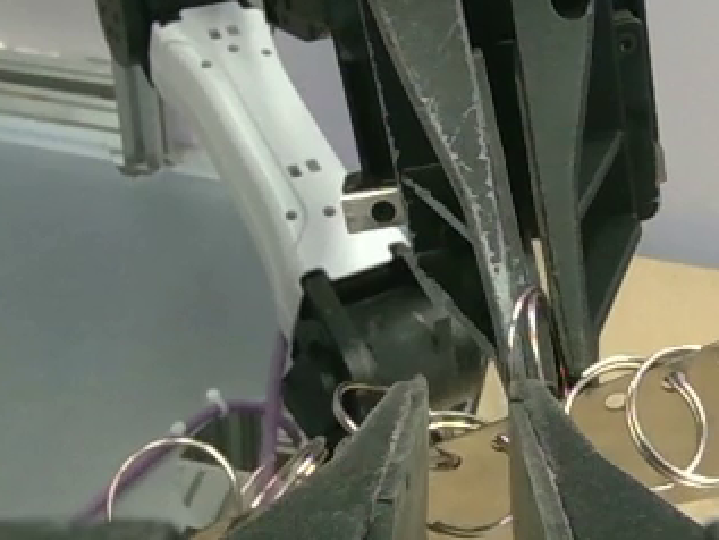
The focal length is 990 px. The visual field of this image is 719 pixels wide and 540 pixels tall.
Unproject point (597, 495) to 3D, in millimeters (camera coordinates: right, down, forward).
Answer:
(22, 21, 91)

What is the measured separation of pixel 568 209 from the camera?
0.578 ft

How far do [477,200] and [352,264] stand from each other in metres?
0.30

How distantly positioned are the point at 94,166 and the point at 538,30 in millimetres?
662

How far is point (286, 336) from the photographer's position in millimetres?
486

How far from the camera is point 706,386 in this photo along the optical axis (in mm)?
157

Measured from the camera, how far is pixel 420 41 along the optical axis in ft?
0.62

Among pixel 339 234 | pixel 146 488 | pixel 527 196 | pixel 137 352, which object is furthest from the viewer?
pixel 137 352

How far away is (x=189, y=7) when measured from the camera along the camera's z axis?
21.49 inches

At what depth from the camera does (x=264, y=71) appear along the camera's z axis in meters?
0.53

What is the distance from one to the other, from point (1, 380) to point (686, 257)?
48.2 cm

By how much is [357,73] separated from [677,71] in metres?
0.49

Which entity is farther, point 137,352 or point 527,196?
point 137,352

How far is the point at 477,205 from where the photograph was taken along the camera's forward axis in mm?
179

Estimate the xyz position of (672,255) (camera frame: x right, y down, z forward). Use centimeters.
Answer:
(24.2, -1.1, 74.0)

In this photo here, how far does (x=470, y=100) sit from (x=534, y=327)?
0.05m

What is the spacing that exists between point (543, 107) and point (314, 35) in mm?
182

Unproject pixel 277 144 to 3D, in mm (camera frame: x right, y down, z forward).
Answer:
(-40, -64, 505)

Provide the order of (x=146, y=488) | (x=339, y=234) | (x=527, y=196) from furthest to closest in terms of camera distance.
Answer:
(x=146, y=488) > (x=339, y=234) > (x=527, y=196)

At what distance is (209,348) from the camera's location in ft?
2.10

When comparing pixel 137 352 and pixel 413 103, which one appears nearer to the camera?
pixel 413 103

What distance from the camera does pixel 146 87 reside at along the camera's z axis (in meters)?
0.77
